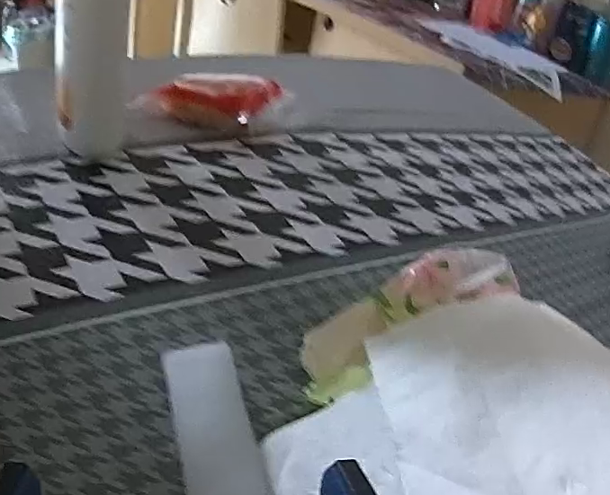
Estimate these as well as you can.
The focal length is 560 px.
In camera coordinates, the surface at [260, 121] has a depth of 34.0 cm.
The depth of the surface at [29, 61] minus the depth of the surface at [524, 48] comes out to 112.4 cm.
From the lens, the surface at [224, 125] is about 33.2 cm away.
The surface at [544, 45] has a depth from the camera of 105.6 cm.
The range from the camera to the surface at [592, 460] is 10.0 cm.
